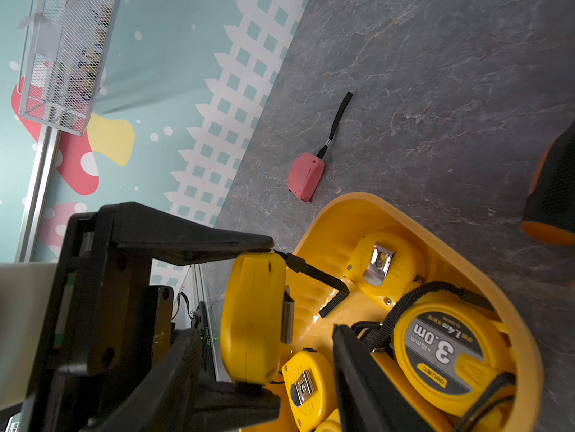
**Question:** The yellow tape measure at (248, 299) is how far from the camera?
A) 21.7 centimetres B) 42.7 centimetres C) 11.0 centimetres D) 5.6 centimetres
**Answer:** C)

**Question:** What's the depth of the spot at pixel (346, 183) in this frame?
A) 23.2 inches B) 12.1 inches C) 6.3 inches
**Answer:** B)

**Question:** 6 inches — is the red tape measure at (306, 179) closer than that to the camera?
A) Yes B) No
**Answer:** B)

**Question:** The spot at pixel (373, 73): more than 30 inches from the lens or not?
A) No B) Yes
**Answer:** A)

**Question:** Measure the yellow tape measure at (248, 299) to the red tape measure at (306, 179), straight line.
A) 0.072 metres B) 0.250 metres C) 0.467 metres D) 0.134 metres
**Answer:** B)

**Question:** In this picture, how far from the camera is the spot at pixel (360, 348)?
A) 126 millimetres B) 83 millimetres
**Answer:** B)

